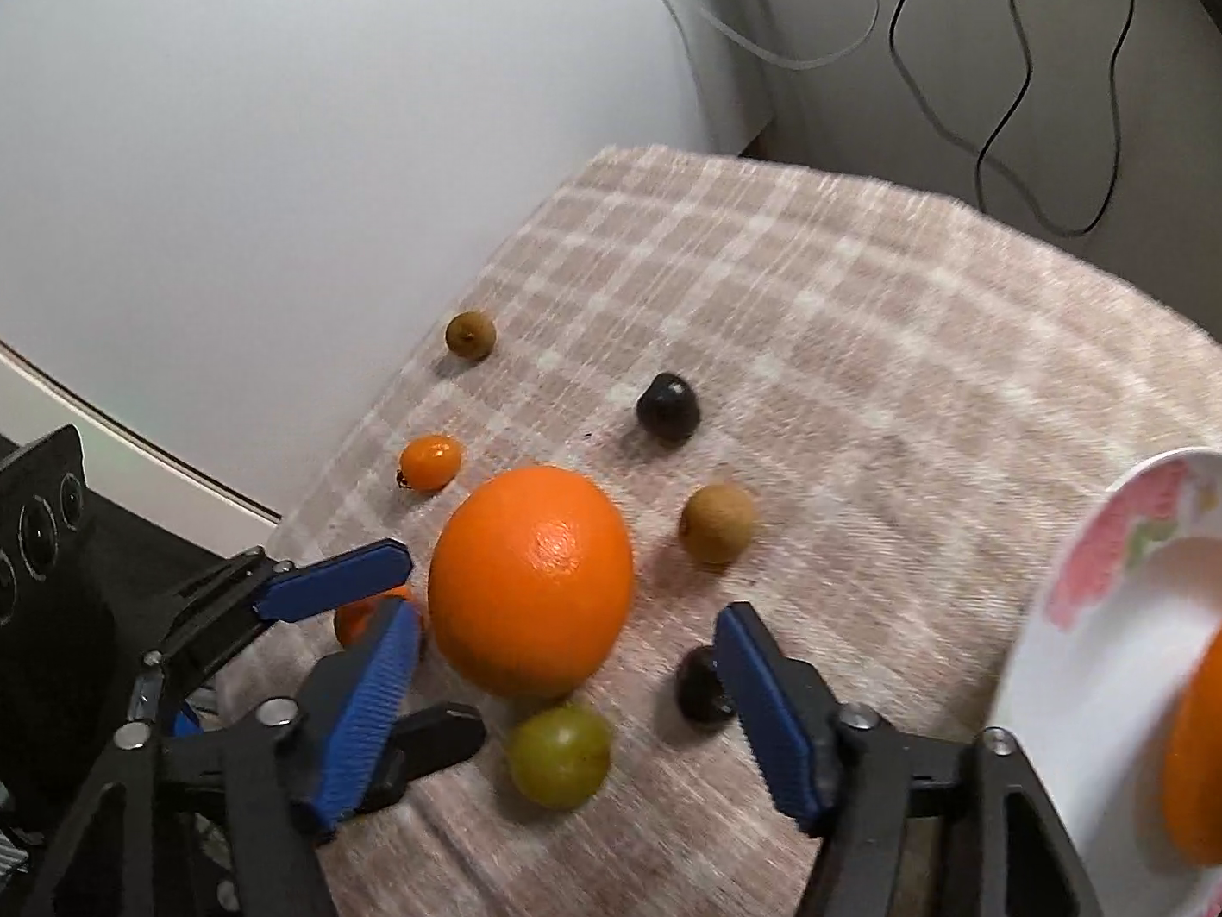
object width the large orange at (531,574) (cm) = 6.1
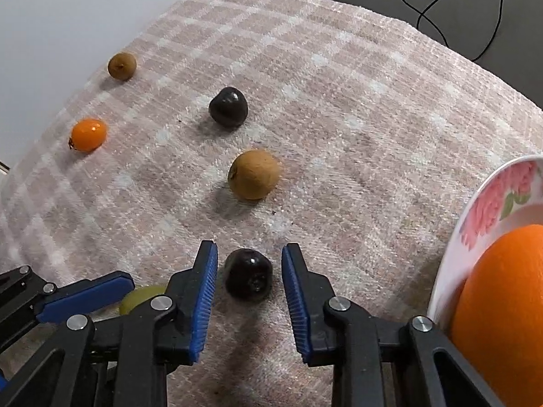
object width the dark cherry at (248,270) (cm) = 2.2
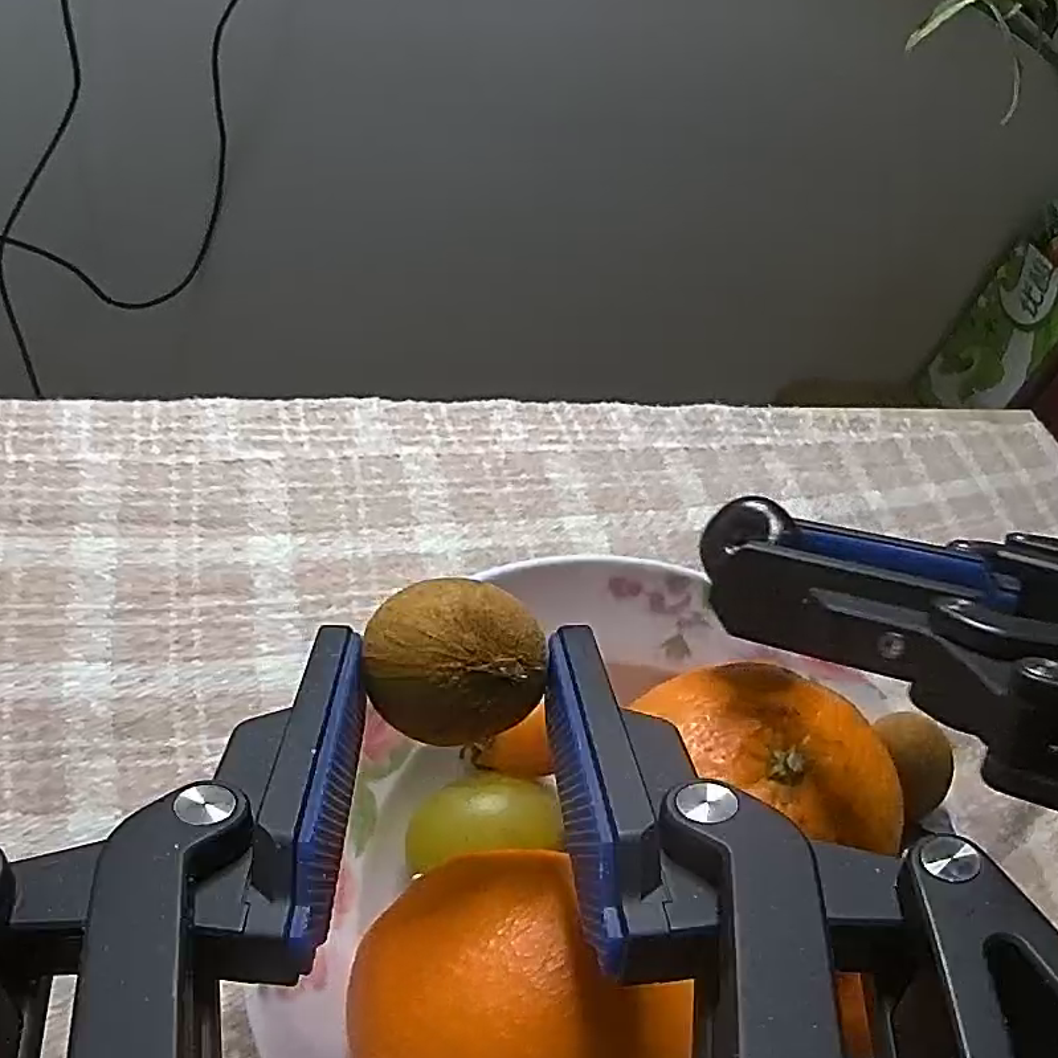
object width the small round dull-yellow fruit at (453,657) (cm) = 2.6
